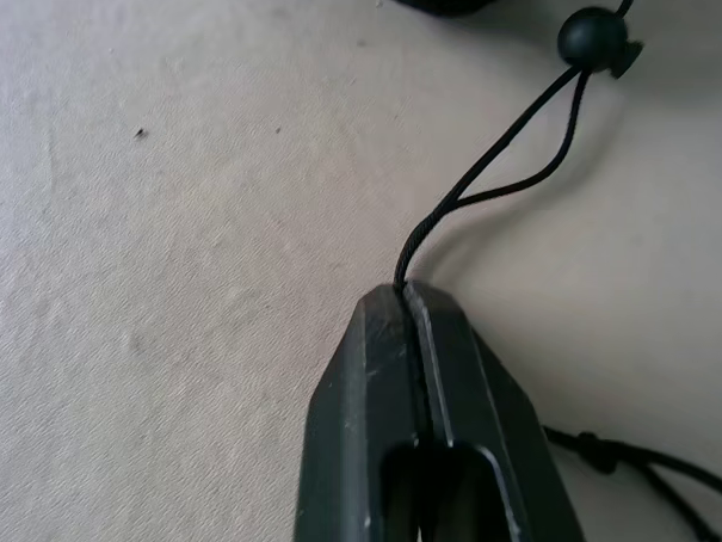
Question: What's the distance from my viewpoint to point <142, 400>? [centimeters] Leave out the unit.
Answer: 9.1

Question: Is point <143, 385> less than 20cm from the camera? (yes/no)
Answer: yes

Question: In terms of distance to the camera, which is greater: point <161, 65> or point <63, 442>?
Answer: point <161, 65>

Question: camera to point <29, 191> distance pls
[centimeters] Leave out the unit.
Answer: 10.7

